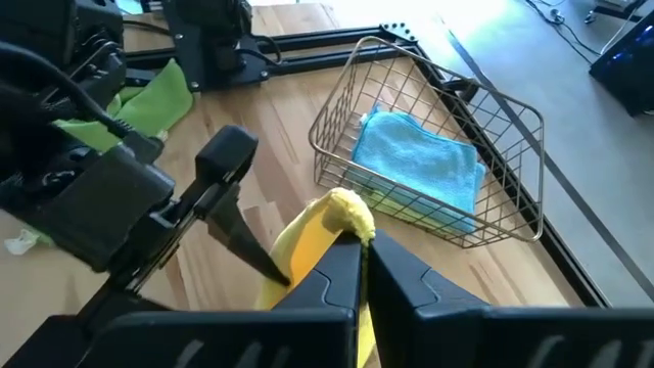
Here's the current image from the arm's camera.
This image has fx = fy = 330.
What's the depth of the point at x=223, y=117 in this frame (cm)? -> 50
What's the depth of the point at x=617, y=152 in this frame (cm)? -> 209
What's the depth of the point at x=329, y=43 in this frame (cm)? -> 62
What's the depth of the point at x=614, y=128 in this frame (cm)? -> 220
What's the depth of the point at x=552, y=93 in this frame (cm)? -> 225
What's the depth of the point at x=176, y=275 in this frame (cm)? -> 38
